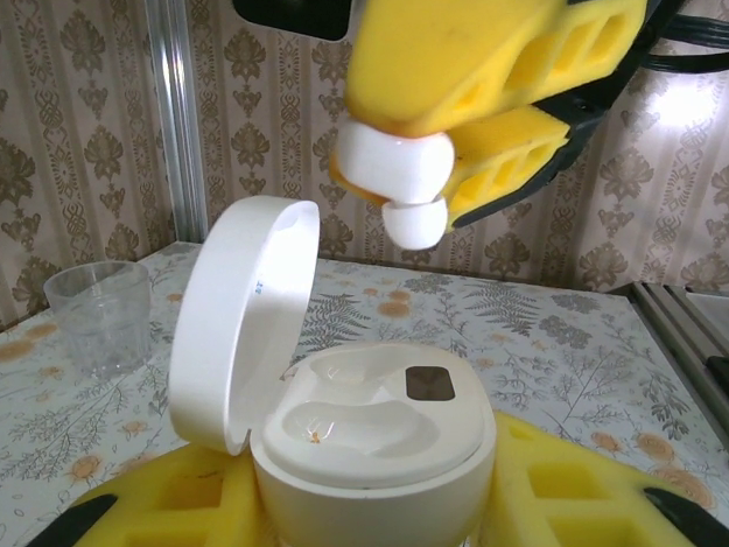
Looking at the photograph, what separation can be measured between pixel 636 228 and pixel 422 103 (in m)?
0.686

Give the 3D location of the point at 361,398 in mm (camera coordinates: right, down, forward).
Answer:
(-1, 20, 73)

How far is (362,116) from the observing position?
0.248 feet

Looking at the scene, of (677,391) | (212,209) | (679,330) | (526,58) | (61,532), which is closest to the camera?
(61,532)

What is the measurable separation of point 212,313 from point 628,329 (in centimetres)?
59.1

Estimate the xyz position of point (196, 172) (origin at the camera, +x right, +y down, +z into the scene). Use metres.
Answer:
(-0.284, -0.172, 0.770)

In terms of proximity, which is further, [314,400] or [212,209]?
[212,209]

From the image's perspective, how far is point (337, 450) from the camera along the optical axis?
6.2 centimetres

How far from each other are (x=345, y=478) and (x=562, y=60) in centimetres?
7.6

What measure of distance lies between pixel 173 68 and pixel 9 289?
15.61 inches

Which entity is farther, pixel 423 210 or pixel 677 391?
pixel 677 391

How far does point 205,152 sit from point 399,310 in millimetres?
442

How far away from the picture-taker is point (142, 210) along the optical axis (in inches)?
27.81

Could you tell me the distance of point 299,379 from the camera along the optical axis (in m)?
0.079

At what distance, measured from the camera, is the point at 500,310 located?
573 millimetres

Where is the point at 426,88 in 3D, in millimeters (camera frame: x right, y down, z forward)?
(10, -29, 71)

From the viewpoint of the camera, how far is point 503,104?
78 mm

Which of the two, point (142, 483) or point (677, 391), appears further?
point (677, 391)

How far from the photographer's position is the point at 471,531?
68 millimetres

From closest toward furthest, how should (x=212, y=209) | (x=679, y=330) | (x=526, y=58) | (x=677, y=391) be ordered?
(x=526, y=58) → (x=677, y=391) → (x=679, y=330) → (x=212, y=209)

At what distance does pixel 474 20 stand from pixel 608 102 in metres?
0.077

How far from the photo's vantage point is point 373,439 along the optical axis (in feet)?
0.211

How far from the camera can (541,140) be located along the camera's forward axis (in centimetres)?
10.5
